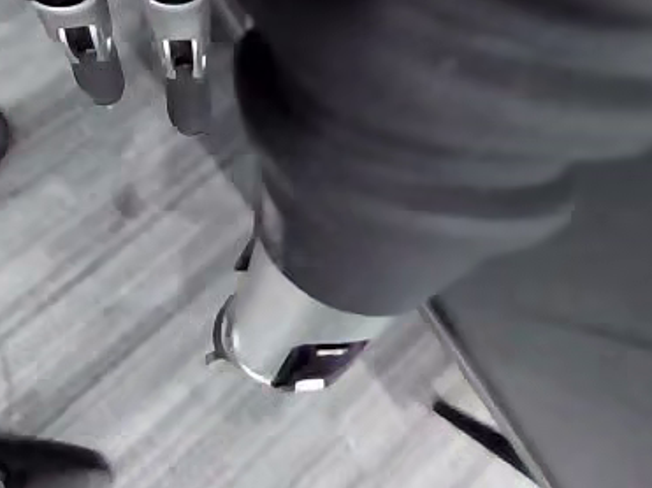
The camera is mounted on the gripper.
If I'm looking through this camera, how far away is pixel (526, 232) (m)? 0.077
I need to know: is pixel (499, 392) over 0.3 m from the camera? Yes
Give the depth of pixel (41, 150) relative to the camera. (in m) 0.517
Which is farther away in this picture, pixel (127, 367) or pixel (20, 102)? pixel (127, 367)
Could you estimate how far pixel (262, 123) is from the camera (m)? 0.070
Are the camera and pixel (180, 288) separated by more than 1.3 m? No
